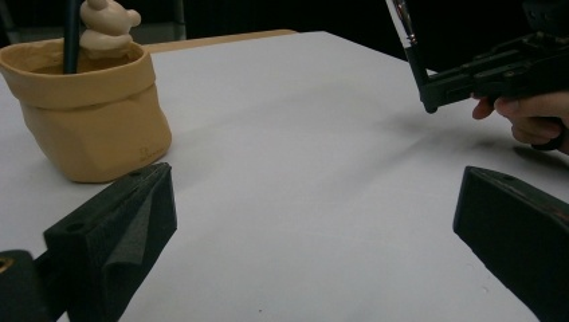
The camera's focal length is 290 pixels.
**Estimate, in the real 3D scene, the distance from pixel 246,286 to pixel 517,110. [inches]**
About 10.5 in.

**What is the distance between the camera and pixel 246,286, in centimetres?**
Pixel 246,286 sits about 15.5 cm away.

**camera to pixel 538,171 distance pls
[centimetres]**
The camera is 29.2 cm from pixel 538,171.

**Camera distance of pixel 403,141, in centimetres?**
Its depth is about 30.2 cm.

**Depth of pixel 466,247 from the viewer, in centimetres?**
It's roughly 19.9 cm from the lens.

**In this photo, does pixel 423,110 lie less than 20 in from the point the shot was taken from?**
yes

